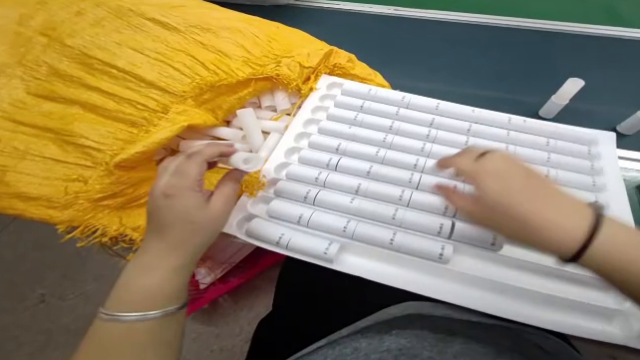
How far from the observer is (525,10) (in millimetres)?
632

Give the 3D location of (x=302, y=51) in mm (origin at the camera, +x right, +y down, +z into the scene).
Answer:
(-32, -263, 453)

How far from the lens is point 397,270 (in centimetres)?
35.2

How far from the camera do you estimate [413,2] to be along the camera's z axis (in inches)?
27.18

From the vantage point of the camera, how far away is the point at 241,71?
1.559ft

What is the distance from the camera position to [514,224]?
0.219 meters

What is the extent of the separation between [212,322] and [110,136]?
85.0cm

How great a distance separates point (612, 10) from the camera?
570 mm

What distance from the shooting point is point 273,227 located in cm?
38.7

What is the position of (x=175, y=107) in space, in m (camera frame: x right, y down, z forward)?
(-0.200, -0.137, 0.458)

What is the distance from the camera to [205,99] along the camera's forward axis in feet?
1.536

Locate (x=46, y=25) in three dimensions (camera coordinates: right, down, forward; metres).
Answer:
(-0.413, -0.312, 0.485)

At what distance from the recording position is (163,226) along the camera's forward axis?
0.304 metres
